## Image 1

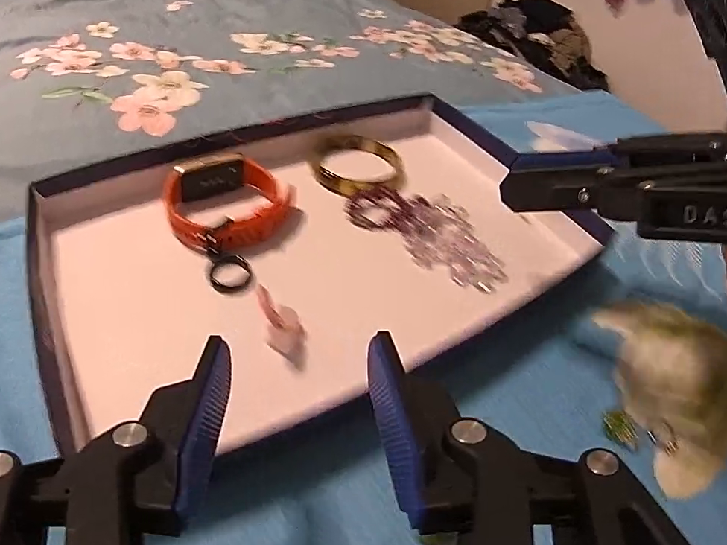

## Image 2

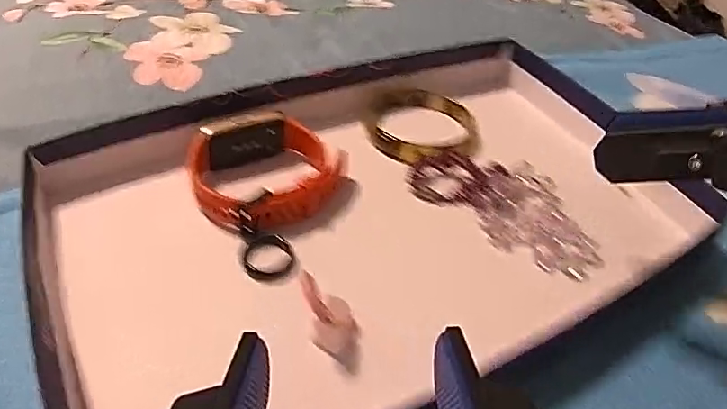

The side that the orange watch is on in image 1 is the left.
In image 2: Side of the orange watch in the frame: left.
